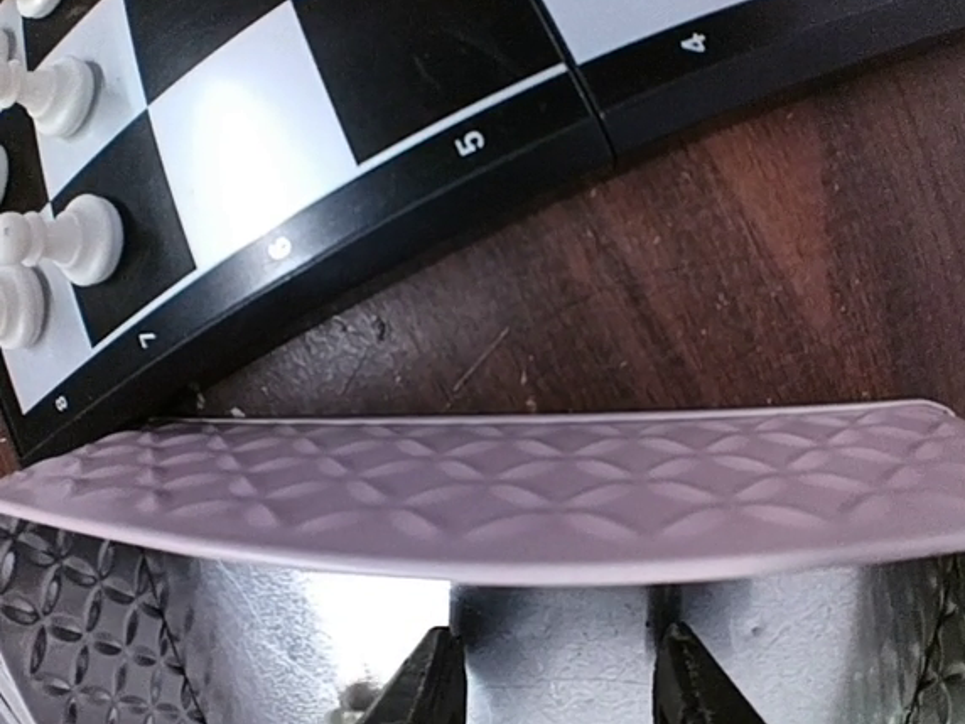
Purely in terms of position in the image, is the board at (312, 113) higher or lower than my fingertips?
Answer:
Higher.
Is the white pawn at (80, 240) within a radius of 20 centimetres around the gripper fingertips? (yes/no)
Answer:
Yes.
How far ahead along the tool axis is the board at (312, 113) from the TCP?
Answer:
1.8 centimetres.
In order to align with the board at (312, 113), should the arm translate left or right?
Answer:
Left.
